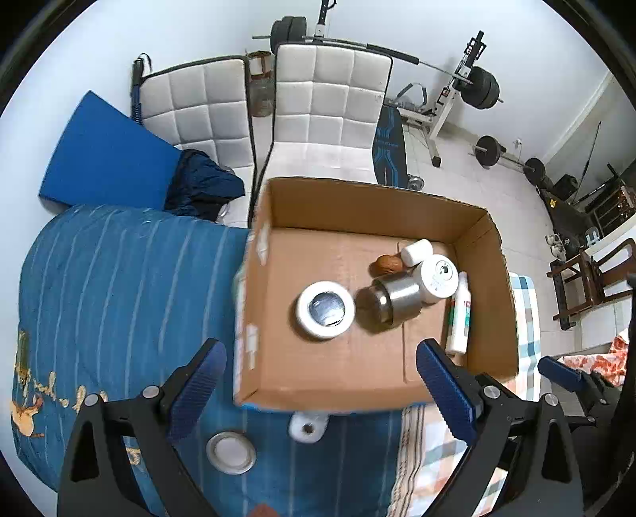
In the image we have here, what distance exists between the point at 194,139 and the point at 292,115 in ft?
1.145

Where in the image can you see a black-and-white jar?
[325,310]

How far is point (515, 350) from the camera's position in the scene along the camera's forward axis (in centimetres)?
22.3

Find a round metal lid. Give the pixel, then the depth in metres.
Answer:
(230,451), 0.227 metres

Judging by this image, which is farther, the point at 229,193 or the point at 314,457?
the point at 229,193

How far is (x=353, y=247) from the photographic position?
359 millimetres

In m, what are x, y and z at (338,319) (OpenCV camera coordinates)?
(0.023, 0.060, 0.291)

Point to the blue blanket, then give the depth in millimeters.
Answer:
(119, 286), 288 millimeters

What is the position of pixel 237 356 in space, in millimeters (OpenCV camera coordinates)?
(-71, 76, 196)

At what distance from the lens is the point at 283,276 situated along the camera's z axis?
0.330 m

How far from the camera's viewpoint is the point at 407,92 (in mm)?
1396

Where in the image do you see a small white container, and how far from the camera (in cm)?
(415,251), 33.3 cm

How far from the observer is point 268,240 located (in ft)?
1.038

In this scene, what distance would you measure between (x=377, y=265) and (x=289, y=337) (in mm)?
159

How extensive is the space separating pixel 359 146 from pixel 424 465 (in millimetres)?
981

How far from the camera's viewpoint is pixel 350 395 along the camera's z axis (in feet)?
0.852

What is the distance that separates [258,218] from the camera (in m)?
0.254

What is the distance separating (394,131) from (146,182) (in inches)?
53.39

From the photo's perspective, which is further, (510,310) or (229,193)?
(229,193)

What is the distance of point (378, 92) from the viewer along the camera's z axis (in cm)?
64.9

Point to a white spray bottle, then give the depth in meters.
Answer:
[457,313], 0.310 meters

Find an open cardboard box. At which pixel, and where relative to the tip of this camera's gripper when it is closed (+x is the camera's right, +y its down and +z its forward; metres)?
(397,207), offset (0.104, -0.118, 0.178)

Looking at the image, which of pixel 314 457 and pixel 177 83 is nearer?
pixel 314 457
